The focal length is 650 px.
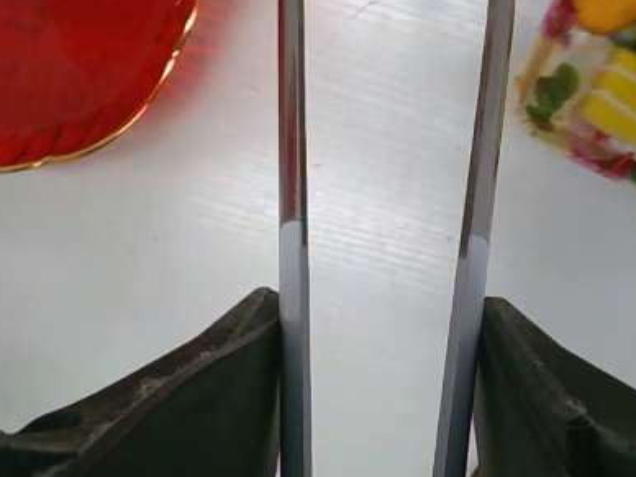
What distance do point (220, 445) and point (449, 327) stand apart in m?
0.26

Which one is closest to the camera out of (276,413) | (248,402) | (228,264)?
(248,402)

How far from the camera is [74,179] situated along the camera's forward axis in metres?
0.37

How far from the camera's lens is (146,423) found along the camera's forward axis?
0.07 metres

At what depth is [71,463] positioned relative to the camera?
49 millimetres

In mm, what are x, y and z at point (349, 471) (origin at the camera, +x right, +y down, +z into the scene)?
(19, 136, 379)

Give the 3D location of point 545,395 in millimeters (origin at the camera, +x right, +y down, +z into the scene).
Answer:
(30, 21, 82)

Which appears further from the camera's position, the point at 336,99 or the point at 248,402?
the point at 336,99

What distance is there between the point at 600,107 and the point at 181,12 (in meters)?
0.19

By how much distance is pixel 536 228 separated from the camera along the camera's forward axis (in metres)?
0.31

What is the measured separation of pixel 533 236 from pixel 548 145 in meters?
0.05

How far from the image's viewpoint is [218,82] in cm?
33.4

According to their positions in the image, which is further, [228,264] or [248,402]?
[228,264]

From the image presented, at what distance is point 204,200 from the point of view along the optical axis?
35.5 centimetres

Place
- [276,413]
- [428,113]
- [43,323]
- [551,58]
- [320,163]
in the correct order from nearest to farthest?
[276,413] < [551,58] < [428,113] < [320,163] < [43,323]

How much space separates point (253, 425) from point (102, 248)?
29.5cm

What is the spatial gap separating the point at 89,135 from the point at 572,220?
23.8 centimetres

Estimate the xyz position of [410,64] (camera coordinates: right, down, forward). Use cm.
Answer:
(4.5, -8.3, 30.4)

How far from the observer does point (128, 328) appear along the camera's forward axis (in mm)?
392

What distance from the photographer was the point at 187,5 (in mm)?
295

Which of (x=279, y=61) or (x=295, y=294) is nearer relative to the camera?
(x=295, y=294)

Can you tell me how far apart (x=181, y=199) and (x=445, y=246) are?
5.70 inches

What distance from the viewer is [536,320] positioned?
32.2cm
